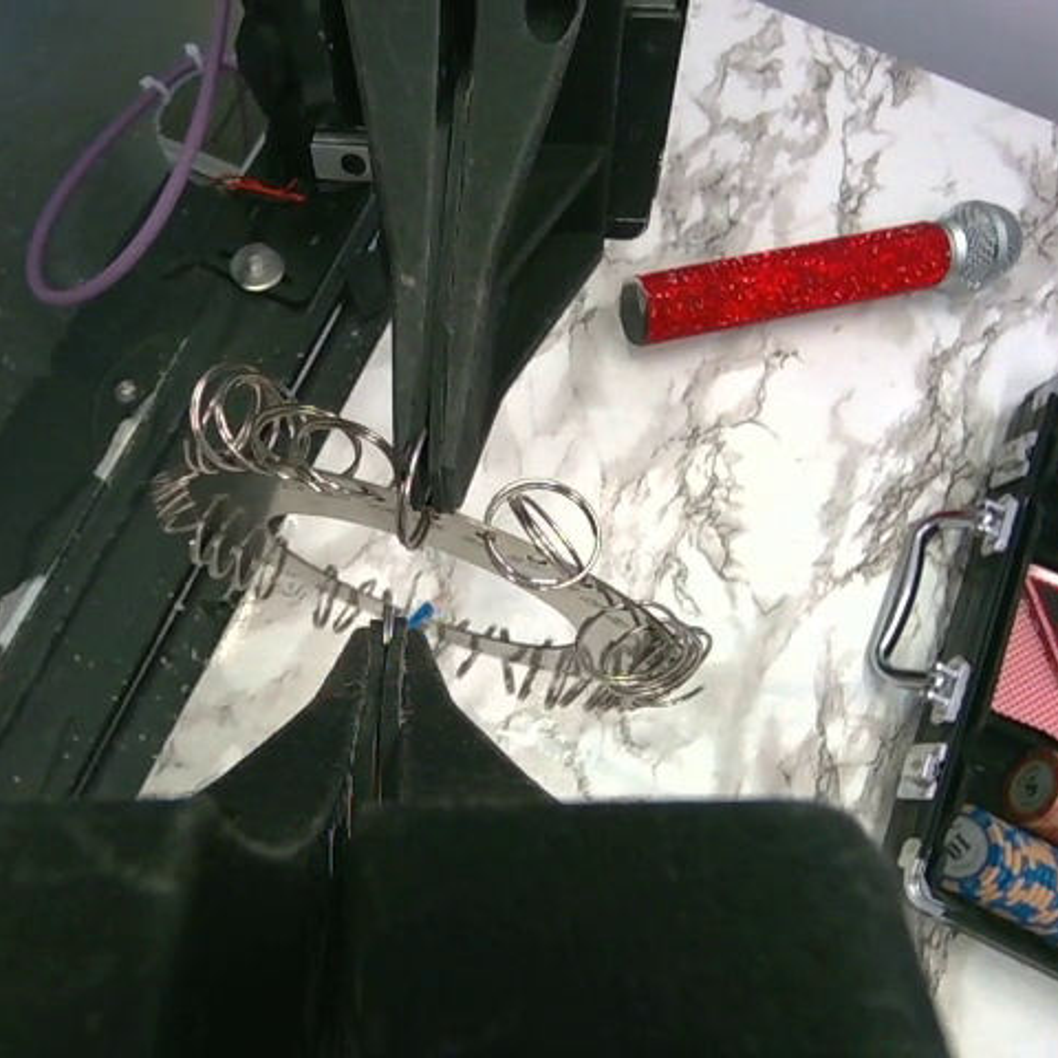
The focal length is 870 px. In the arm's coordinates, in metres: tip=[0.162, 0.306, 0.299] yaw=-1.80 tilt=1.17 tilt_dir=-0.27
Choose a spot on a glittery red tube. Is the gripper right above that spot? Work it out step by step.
Glittery red tube: at (737, 292)
Going straight down, the gripper lands at: (363, 746)
Error right in the picture: about 0.199 m
Error up in the picture: about 0.237 m
Picture right, in the arm's axes = (cos(yaw), sin(yaw)) = (cos(-1.80), sin(-1.80)) = (-0.227, -0.974)
Picture up, in the arm's axes = (-sin(yaw), cos(yaw)) = (0.974, -0.227)
Move = error right * picture right + error up * picture up = 0.199 * (-0.227, -0.974) + 0.237 * (0.974, -0.227) = (0.186, -0.248) m
Goal = tip + move = (0.162, 0.306) + (0.186, -0.248) = (0.348, 0.058) m
Distance to move = sqrt(0.186^2 + (-0.248)^2) = 0.310 m
Lined up (within 0.02 m)? 0.310 >= 0.02, so no
